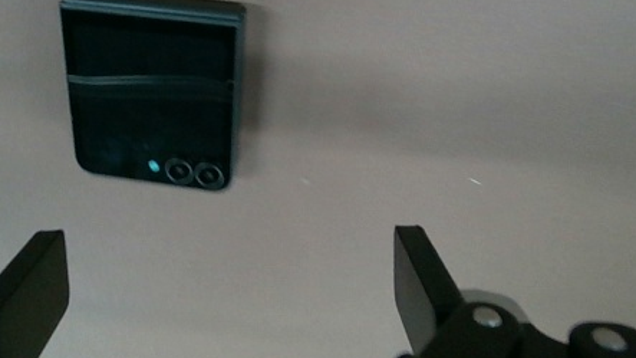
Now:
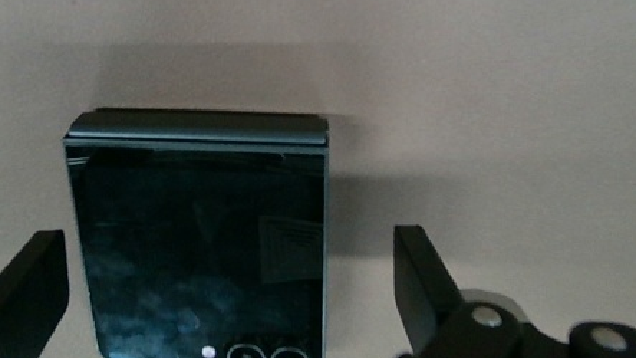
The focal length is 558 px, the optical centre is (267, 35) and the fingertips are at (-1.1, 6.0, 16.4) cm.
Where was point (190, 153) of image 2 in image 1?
[149, 20]
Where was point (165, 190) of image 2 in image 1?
[131, 46]
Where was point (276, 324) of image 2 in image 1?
[200, 146]
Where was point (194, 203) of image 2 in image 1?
[149, 57]
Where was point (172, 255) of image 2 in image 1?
[132, 94]
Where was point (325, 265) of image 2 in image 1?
[235, 112]
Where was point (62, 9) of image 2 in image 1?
out of view
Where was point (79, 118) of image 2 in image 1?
out of view
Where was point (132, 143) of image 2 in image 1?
[110, 10]
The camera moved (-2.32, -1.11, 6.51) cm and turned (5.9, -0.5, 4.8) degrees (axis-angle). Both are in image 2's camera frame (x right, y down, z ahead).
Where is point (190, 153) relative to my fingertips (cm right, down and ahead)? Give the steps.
Match in image 1: (149, 20)
Lens distortion: small
Corrected for the turn = (149, 20) rotated by (-5.9, 0.5, -4.8) degrees = (155, 87)
Shift in y = 87 - 153 = -66 px
Pixels from centre = 87 - 35 = 52 px
Depth = (focal length × move down - pixels from centre × move ahead) / shift = (558 × (-1.11) - 52 × 6.51) / (-66) = (-619.38 - 338.52) / (-66) = -957.9 / (-66) = 14.5 cm
Right of the camera = (x - centre x) × depth / focal length = (190 - 267) × 14.5 / 558 = -2.0 cm
Down from the camera = (y - centre y) × depth / focal length = (153 - 35) × 14.5 / 558 = 3.1 cm
From the fingertips = (right, down, depth) - fingertips = (-2.0, 3.1, 14.5) - (-1.1, 6.0, 16.4) = (-0.9, -2.9, -1.9) cm
Would the fingertips close on that exact spot? no
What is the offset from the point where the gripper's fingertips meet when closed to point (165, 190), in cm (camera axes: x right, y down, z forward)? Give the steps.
Match in image 1: (131, 46)
Lens distortion: small
Corrected for the turn = (131, 46) rotated by (-5.9, 0.5, -4.8) degrees = (139, 115)
Shift in y = 115 - 190 = -75 px
Pixels from centre = 115 - 35 = 80 px
Depth = (focal length × move down - pixels from centre × move ahead) / shift = (558 × (-1.11) - 80 × 6.51) / (-75) = (-619.38 - 520.8) / (-75) = -1140.18 / (-75) = 15.2 cm
Right of the camera = (x - centre x) × depth / focal length = (165 - 267) × 15.2 / 558 = -2.8 cm
Down from the camera = (y - centre y) × depth / focal length = (190 - 35) × 15.2 / 558 = 4.2 cm
From the fingertips = (right, down, depth) - fingertips = (-2.8, 4.2, 15.2) - (-1.1, 6.0, 16.4) = (-1.7, -1.8, -1.2) cm
Would the fingertips close on that exact spot? no
